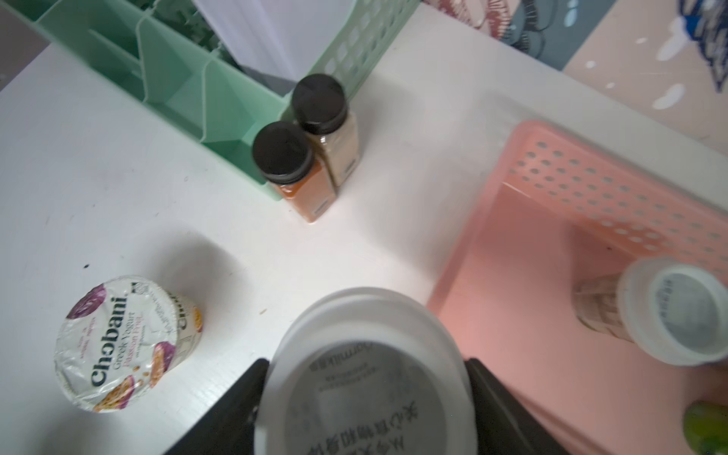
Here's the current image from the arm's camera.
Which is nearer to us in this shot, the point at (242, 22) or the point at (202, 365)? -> The point at (242, 22)
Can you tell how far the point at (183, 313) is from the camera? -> 226 millimetres
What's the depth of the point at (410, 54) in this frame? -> 328 millimetres
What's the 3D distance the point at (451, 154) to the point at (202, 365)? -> 334 millimetres
